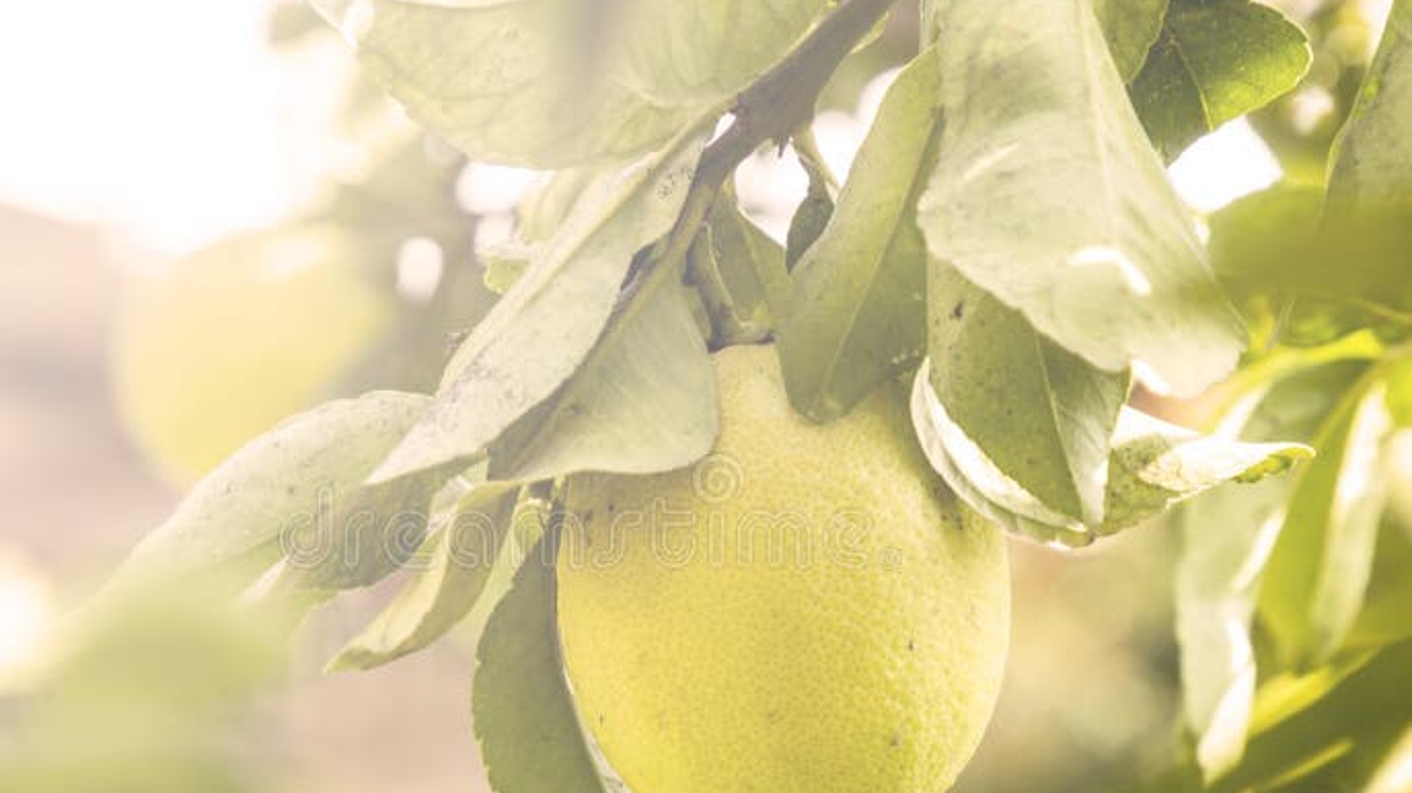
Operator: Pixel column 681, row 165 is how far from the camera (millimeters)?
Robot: Pixel column 681, row 165 sits about 427 mm away.
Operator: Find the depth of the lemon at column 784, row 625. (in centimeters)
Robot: 43.2 cm, roughly.
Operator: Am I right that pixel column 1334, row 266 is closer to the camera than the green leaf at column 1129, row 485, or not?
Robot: Yes
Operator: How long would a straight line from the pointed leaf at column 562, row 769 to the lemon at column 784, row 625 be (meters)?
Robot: ~0.050 m
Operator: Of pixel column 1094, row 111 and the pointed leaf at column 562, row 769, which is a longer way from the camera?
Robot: The pointed leaf at column 562, row 769 is more distant.
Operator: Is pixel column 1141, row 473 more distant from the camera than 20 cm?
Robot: Yes
